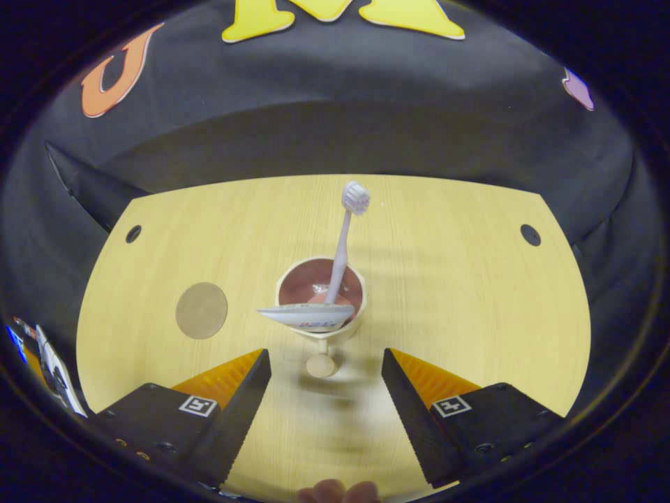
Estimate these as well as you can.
<question>Tell me how far into the scene the coaster at 202,310 sits, measured from the camera. (in centimeters)</question>
<answer>26.2 cm</answer>
<question>Tell me how far into the scene the spot at 436,154 sits, measured from the camera. (in centimeters)</question>
<answer>33.5 cm</answer>
<question>Tell me how far into the scene the tabletop at 470,280 sits, measured from the camera. (in centimeters)</question>
<answer>27.7 cm</answer>
<question>Tell me how far into the scene the spot at 323,155 sits, measured from the camera. (in centimeters)</question>
<answer>36.4 cm</answer>
<question>Tell me how far into the scene the spot at 209,330 sits, measured from the camera. (in centimeters)</question>
<answer>24.6 cm</answer>
<question>Tell me how far into the scene the spot at 431,308 sits, measured from the camera. (in centimeters)</question>
<answer>26.0 cm</answer>
<question>Check whether the distance from the camera to the spot at 218,165 is below 16 cm. Reply YES or NO.</question>
<answer>NO</answer>
<question>how far past the spot at 442,119 is the spot at 192,184, depth-wise
(in centimeters)</question>
<answer>15.5 cm</answer>
